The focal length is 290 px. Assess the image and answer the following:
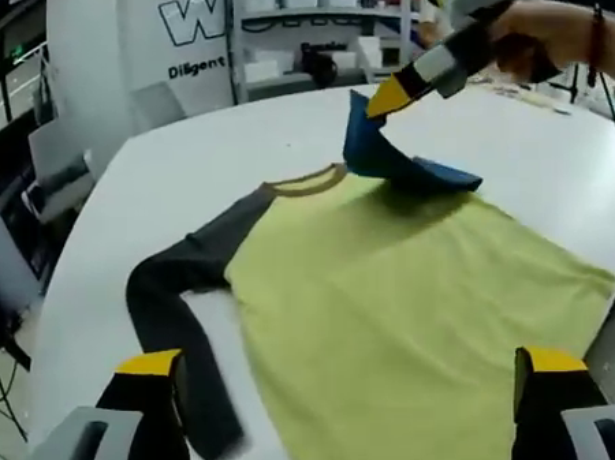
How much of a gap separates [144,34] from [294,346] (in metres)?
2.786

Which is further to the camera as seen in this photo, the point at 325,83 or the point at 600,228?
the point at 325,83

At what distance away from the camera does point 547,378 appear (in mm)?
57

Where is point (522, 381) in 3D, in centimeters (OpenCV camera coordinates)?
(6.9, 5.2, 6.7)

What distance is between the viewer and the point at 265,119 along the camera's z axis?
0.794 meters

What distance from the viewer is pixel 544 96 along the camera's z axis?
112.7cm

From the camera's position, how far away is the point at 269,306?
256mm

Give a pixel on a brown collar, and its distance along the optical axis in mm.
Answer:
(306, 182), 440 mm

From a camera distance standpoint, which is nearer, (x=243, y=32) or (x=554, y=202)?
(x=554, y=202)

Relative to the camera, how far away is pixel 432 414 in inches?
6.18

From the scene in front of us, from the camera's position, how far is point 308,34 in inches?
94.80

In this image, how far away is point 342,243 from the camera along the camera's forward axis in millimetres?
318

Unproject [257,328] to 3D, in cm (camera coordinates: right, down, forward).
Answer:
(-4.5, 8.4, 23.8)

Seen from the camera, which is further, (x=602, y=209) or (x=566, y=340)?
(x=602, y=209)

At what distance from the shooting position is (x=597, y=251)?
9.22 inches

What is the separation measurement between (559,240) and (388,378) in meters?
0.290

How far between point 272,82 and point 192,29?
1035 millimetres

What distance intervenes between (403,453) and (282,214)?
30.2cm
